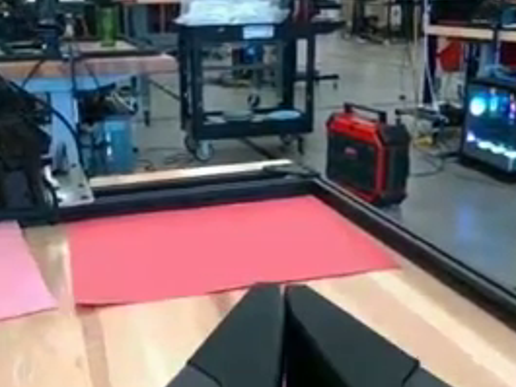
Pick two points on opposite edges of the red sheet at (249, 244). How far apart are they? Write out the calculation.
Actual size ≈ 30.6 cm
Opposite edges: (70, 267), (360, 230)
Size in the image = √((360 - 70)² + (267 - 230)²) = 292 px
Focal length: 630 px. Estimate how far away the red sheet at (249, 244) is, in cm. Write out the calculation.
Distance = focal length × actual size / size in the image = 630 × 30.6 / 292 = 66.0 cm
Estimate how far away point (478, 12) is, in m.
3.660
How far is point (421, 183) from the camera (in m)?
3.620
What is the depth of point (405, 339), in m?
0.473
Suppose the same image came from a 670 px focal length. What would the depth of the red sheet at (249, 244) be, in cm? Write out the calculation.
Distance = focal length × actual size / size in the image = 670 × 30.6 / 292 = 70.2 cm
